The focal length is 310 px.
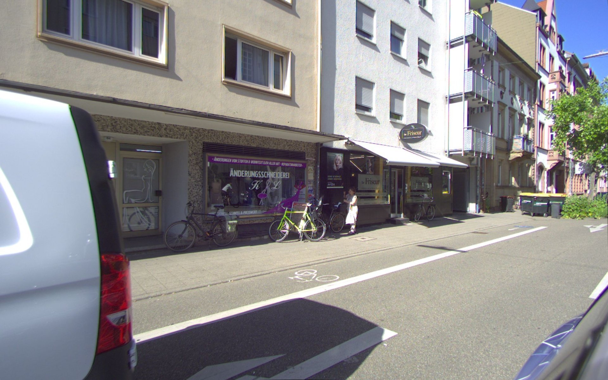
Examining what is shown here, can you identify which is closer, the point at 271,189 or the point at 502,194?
the point at 271,189

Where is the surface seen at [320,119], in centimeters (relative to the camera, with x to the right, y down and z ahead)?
(70, -214, 1052)

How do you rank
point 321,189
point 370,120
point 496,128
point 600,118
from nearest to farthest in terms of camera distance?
point 321,189
point 370,120
point 600,118
point 496,128

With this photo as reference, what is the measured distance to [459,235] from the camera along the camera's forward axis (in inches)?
420

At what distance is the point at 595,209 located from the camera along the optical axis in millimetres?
18056

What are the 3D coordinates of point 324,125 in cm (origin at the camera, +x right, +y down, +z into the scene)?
(83, -197, 1063)

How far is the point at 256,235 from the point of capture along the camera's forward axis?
8.98 meters

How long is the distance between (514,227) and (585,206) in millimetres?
9076

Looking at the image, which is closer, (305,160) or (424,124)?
(305,160)

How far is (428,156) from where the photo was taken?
13.0 meters

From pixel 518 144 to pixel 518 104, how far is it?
3.62 metres

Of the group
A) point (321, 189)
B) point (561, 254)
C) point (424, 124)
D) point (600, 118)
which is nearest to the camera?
point (561, 254)

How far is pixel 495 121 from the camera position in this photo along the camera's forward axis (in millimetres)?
20853

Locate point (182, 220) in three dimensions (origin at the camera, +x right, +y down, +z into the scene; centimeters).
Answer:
(-268, 75, 714)

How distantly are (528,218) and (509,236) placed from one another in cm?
839

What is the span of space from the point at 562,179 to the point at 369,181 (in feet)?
116

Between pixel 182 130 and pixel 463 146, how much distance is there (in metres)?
13.8

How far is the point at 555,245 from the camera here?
28.5 feet

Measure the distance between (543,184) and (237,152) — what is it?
1277 inches

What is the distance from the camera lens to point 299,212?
9.37 meters

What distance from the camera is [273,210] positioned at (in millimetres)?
9201

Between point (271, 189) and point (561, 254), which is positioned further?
point (271, 189)

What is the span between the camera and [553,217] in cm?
1795
